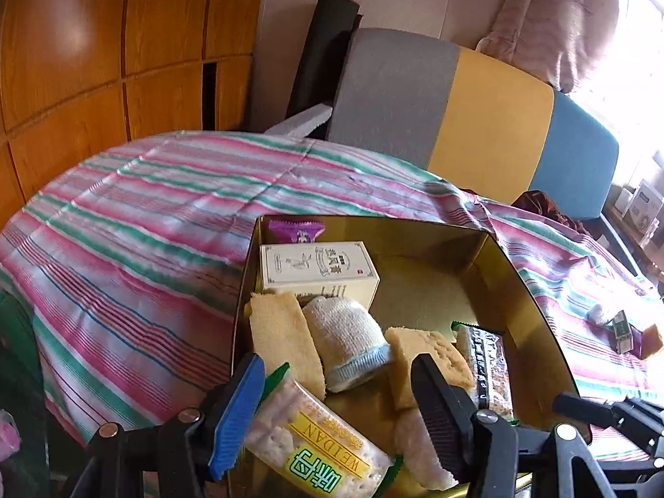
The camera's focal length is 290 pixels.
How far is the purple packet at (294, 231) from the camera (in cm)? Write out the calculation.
Physical span ≈ 5.5 cm
Opposite edges: (270, 231), (322, 231)
Apparent span = 322 - 270 = 52 px
Distance from the camera = focal length * physical span / apparent span = 290 * 5.5 / 52 = 30.7 cm
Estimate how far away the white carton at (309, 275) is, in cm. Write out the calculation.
Physical span ≈ 10.0 cm
Opposite edges: (261, 275), (377, 275)
Apparent span = 377 - 261 = 116 px
Distance from the camera = focal length * physical span / apparent span = 290 * 10.0 / 116 = 25.0 cm
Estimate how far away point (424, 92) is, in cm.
83.5
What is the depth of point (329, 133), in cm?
100.6
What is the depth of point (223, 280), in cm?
29.6
